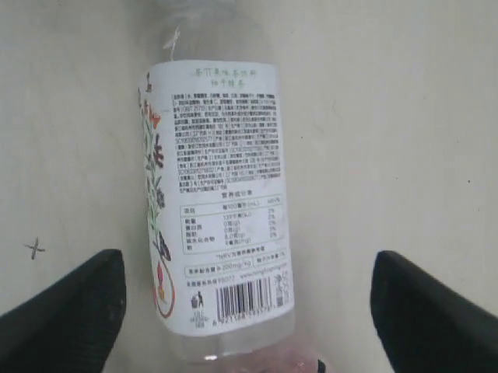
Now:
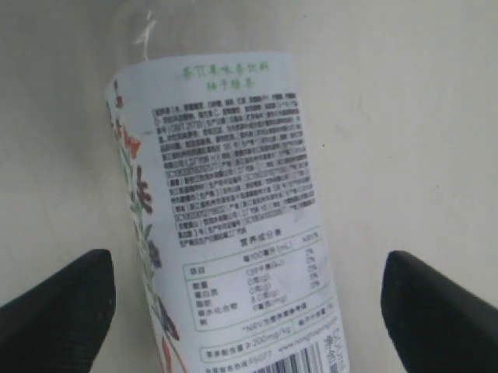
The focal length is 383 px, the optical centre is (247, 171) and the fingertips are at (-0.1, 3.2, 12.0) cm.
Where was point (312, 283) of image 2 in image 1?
[270, 233]
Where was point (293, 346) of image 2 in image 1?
[251, 276]
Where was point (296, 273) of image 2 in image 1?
[260, 224]
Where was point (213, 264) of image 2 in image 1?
[201, 207]
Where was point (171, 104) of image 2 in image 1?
[185, 92]
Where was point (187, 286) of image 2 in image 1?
[181, 221]
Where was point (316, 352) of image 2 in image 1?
[267, 284]
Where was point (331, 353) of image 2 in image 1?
[279, 288]
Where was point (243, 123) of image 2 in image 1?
[233, 111]
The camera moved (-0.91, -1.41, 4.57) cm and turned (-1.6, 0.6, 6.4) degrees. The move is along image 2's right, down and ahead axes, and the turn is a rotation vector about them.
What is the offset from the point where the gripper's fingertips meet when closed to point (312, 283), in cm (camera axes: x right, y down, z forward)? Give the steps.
Same point in image 1: (270, 233)
Lens distortion: small
With the camera's turn undone = (270, 233) rotated by (1.6, -0.6, -6.4) degrees = (272, 219)
Shift in y = 219 - 283 = -64 px
Pixels from centre = 219 - 171 = 48 px
Depth = (focal length * move down - pixels from centre * move ahead) / shift = (383 * (-1.41) - 48 * 4.57) / (-64) = (-540.03 - 219.36) / (-64) = -759.39 / (-64) = 11.9 cm
Right of the camera = (x - centre x) * depth / focal length = (312 - 247) * 11.9 / 383 = 2.0 cm
Down from the camera = (y - centre y) * depth / focal length = (283 - 171) * 11.9 / 383 = 3.5 cm
Offset = (right, down, depth) - fingertips = (2.0, 3.5, 11.9) - (-0.1, 3.2, 12.0) = (2.1, 0.3, -0.1) cm
Would the fingertips close on that exact spot? maybe
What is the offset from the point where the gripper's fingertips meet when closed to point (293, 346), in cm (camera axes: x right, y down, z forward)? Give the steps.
Same point in image 1: (251, 276)
Lens distortion: small
With the camera's turn undone = (251, 276) rotated by (1.6, -0.6, -6.4) degrees = (258, 264)
Shift in y = 264 - 346 = -82 px
Pixels from centre = 264 - 171 = 93 px
Depth = (focal length * move down - pixels from centre * move ahead) / shift = (383 * (-1.41) - 93 * 4.57) / (-82) = (-540.03 - 425.01) / (-82) = -965.04 / (-82) = 11.8 cm
Right of the camera = (x - centre x) * depth / focal length = (293 - 247) * 11.8 / 383 = 1.4 cm
Down from the camera = (y - centre y) * depth / focal length = (346 - 171) * 11.8 / 383 = 5.4 cm
Offset = (right, down, depth) - fingertips = (1.4, 5.4, 11.8) - (-0.1, 3.2, 12.0) = (1.5, 2.2, -0.2) cm
Would the fingertips close on that exact spot? no
